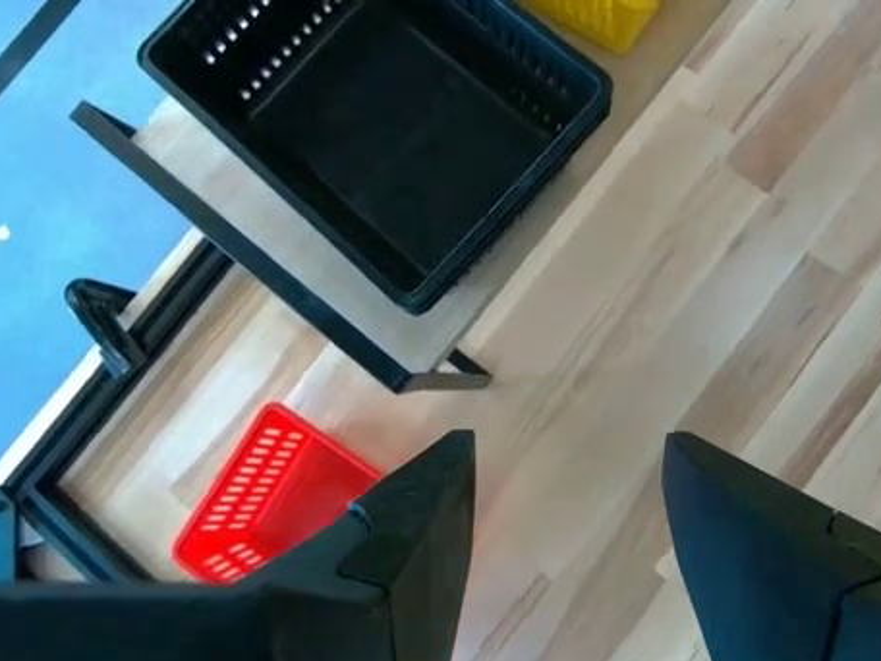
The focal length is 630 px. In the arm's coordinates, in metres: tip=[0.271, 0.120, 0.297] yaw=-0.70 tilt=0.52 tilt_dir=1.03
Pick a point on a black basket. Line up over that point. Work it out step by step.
Black basket: at (377, 136)
Spot straight below the gripper: (585, 458)
Gap right in the picture ~ -0.091 m
Gap up in the picture ~ 0.145 m
Picture right, in the arm's axes = (cos(yaw), sin(yaw)) = (cos(-0.70), sin(-0.70)) = (0.765, -0.644)
Picture up, in the arm's axes = (-sin(yaw), cos(yaw)) = (0.644, 0.765)
Move = gap right * picture right + gap up * picture up = -0.091 * (0.765, -0.644) + 0.145 * (0.644, 0.765) = (0.024, 0.170) m
Goal = tip + move = (0.271, 0.120) + (0.024, 0.170) = (0.295, 0.290) m
Length of the move = sqrt(0.024**2 + 0.170**2) = 0.172 m
Already lined up (within 0.02 m)? 0.172 >= 0.02, so no
